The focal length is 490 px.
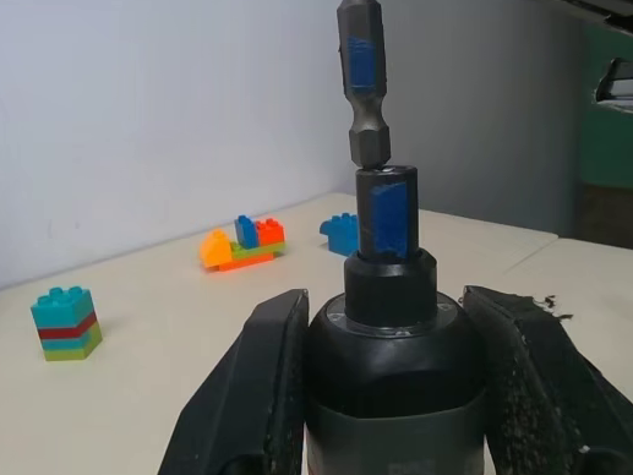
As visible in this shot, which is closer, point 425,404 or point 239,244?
point 425,404

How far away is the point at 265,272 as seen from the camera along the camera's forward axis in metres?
0.569

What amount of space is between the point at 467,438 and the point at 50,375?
40.1 centimetres

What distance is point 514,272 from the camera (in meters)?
0.511

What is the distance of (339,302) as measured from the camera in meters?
0.091

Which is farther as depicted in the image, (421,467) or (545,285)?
(545,285)

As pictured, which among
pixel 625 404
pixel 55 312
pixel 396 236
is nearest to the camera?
pixel 625 404

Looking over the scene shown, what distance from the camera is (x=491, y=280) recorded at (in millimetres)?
497

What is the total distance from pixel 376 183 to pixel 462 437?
44 millimetres

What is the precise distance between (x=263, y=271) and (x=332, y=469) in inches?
19.48

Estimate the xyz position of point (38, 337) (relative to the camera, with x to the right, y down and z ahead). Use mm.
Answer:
(-253, 91, 462)

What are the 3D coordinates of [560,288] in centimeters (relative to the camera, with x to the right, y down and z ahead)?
(23.6, 4.9, 46.2)

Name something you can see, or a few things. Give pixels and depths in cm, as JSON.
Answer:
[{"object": "electric screwdriver", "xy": [393, 407], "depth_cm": 7.5}]

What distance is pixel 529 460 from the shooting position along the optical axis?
65 mm

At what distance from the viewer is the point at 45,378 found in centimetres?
39.1

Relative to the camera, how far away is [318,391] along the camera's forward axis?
8.1 centimetres

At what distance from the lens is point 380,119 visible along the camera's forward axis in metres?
0.082
